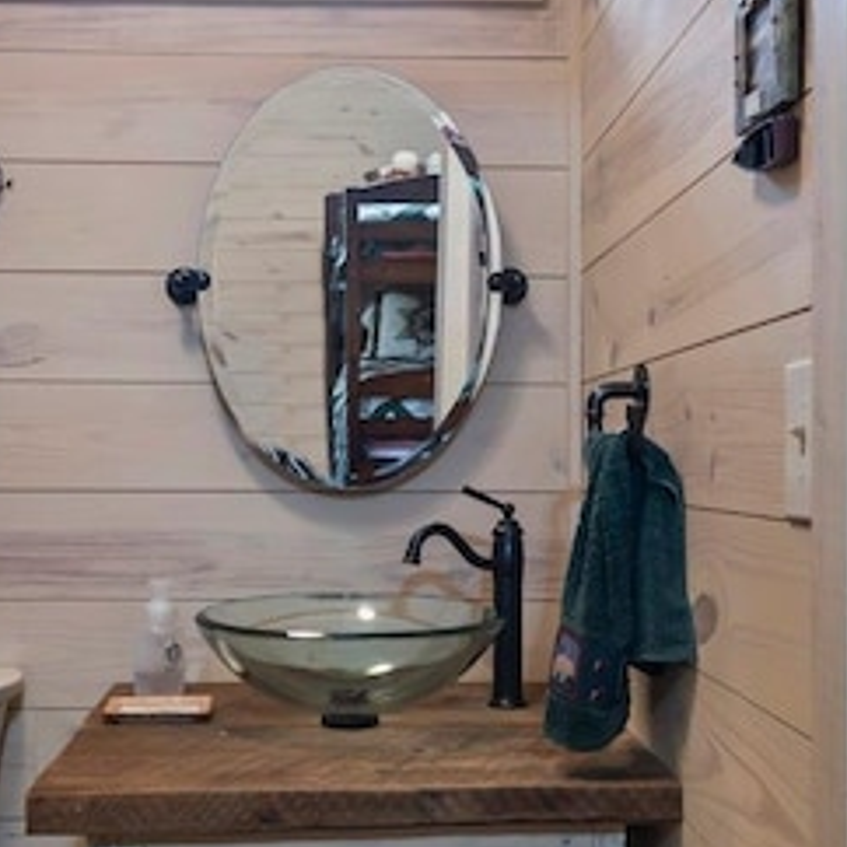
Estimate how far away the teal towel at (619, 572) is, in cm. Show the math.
Edge pixels: (637, 431), (590, 752)
Real size ≈ 37.3 cm
Size in pixels = sqrt((637 - 590)^2 + (752 - 431)^2) = 324 px
Focal length ≈ 1110 px
Distance = focal length * real size / size in pixels = 1110 * 37.3 / 324 = 127.8 cm
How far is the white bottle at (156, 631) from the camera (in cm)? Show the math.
Edge pixels: (163, 580), (158, 696)
Real size ≈ 18.9 cm
Size in pixels = sqrt((163 - 158)^2 + (696 - 580)^2) = 116 px
Distance = focal length * real size / size in pixels = 1110 * 18.9 / 116 = 180.9 cm
